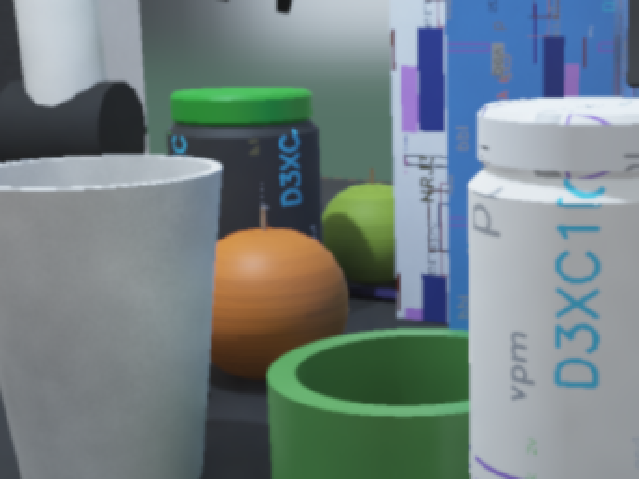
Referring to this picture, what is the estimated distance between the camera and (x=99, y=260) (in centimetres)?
36.0

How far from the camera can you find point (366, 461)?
1.075 feet

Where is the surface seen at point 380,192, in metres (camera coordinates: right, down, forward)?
(0.036, -0.028, 0.678)

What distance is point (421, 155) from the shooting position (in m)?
0.588

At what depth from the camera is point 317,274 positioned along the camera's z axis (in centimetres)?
49.5

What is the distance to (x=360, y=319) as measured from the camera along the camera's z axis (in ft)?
2.017

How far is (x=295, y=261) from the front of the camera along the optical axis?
49.3 centimetres

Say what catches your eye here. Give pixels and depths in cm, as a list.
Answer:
- cup (97, 319): 36.6 cm
- jar (589, 364): 26.5 cm

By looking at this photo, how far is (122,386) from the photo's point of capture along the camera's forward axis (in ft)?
1.227

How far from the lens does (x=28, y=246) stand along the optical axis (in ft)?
1.182

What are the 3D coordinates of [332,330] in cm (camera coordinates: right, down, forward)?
(0.6, 4.0, 50.1)
